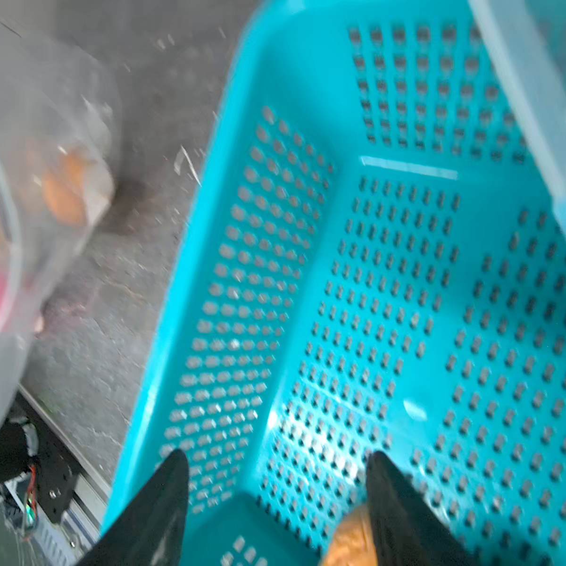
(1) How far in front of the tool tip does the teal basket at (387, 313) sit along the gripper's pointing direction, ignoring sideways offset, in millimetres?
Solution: approx. 123mm
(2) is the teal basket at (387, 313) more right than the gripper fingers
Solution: yes
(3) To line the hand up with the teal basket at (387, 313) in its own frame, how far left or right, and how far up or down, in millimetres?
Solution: right by 71mm, then down by 26mm
